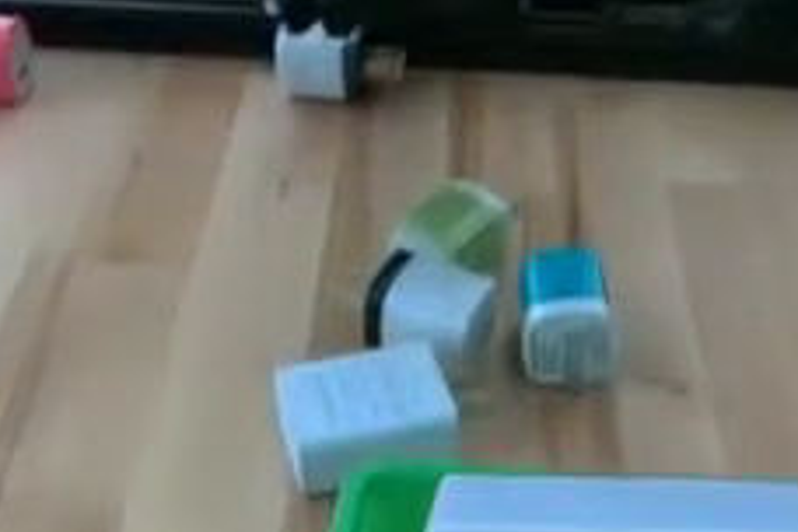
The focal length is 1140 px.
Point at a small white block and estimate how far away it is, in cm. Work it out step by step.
Pixel: (365, 407)
Endpoints: (285, 434), (448, 393)
Size in the image = sqrt((448 - 285)^2 + (434 - 393)^2) = 168 px
Physical size ≈ 4.7 cm
Distance = focal length * physical size / size in the image = 1140 * 4.7 / 168 = 31.9 cm
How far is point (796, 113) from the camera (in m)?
0.507
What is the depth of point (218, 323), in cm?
37.7
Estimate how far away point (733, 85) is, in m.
0.521
